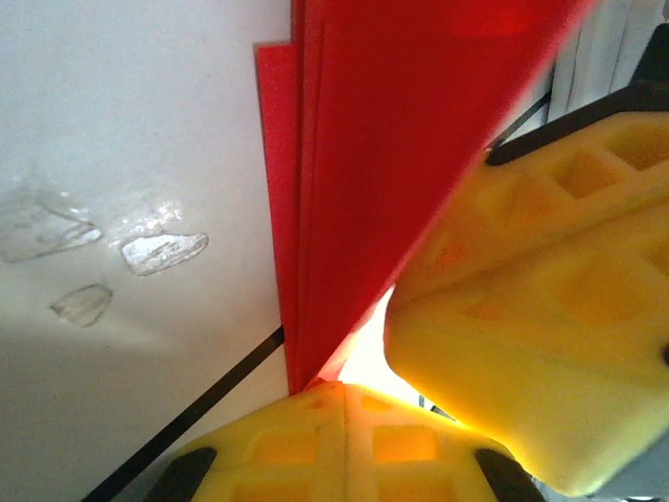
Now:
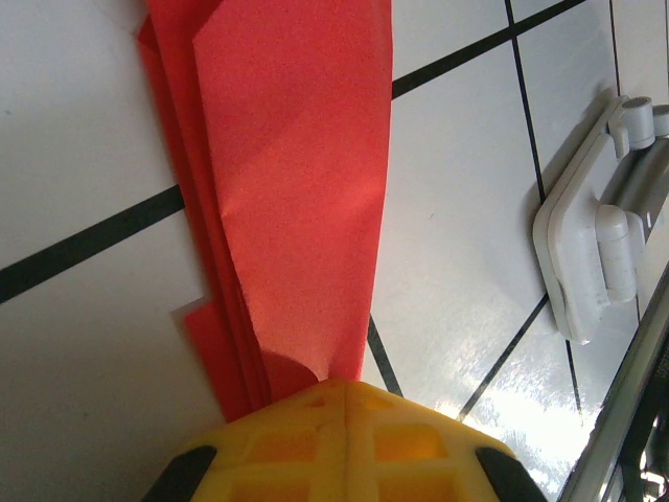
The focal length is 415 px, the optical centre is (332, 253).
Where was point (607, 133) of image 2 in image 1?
out of view
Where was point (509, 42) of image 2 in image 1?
out of view
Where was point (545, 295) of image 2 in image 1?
[546, 94]
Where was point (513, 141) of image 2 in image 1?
out of view
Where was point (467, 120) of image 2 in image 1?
out of view
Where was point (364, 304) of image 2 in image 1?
moved
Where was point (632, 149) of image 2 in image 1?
out of view
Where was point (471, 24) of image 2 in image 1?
out of view
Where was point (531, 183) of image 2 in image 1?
out of view
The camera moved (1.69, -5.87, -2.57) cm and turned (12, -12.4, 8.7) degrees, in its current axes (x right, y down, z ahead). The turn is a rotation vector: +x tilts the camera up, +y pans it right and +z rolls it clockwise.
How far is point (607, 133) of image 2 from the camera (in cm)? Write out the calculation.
Match in image 1: out of view, so can't triangulate
Depth by eye ≈ 17.8 cm
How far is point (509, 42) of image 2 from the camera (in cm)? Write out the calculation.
Match in image 1: out of view, so can't triangulate
Depth by eye ≈ 13.6 cm
